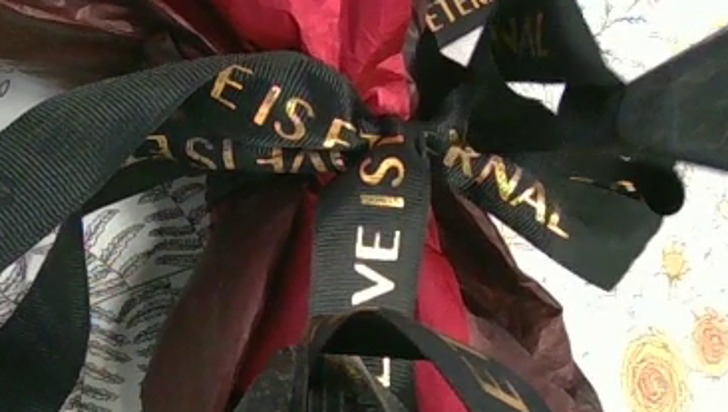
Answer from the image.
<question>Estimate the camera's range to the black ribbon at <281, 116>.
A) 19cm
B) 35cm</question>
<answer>A</answer>
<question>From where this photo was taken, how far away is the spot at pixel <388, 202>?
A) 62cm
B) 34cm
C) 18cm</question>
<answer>C</answer>
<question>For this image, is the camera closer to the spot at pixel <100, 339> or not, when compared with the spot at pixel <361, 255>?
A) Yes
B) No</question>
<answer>B</answer>
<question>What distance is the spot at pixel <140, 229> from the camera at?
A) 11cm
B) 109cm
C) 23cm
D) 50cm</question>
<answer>C</answer>
